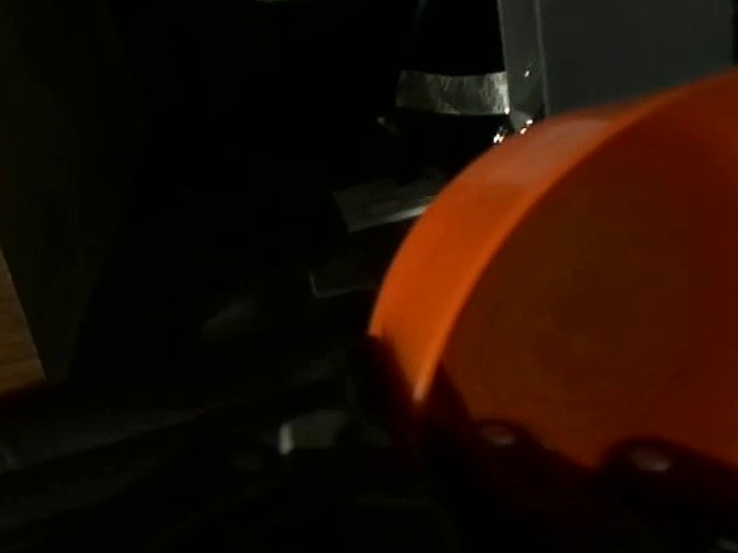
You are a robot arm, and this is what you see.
Depth-wise, of the spot at (717, 187) and the spot at (84, 131), the nearer is the spot at (717, 187).
Depth-wise, of the spot at (573, 352) and the spot at (534, 98), the nearer is the spot at (573, 352).
Depth-wise, of the spot at (700, 288) and the spot at (522, 69), the nearer is the spot at (700, 288).
The spot at (328, 297) is at a depth of 79 cm.
Measured point to point, the spot at (522, 69) and the spot at (700, 288) are 34 cm apart.
The distance of the spot at (84, 131) from the spot at (328, 297) is about 45 cm.
The 3D distance between the spot at (717, 187) and the spot at (534, 98) comes to 34 cm.
